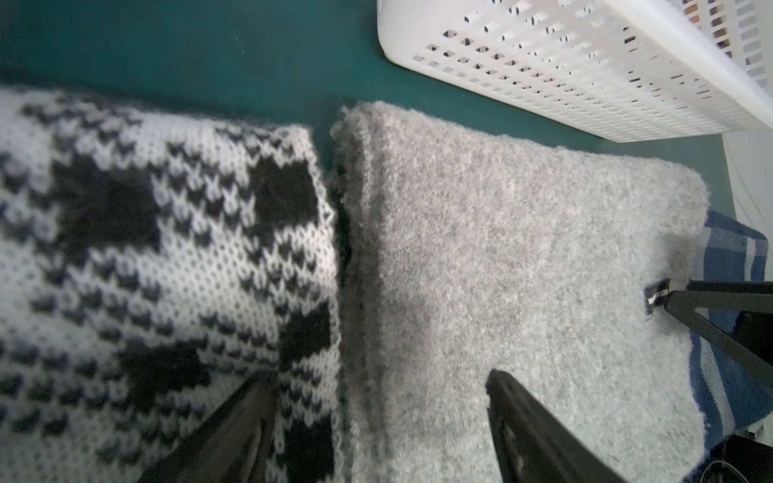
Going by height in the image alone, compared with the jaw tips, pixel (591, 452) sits lower.
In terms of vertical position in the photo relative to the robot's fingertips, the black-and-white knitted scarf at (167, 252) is further up.
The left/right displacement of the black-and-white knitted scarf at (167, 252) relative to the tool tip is 2.3 inches to the left.
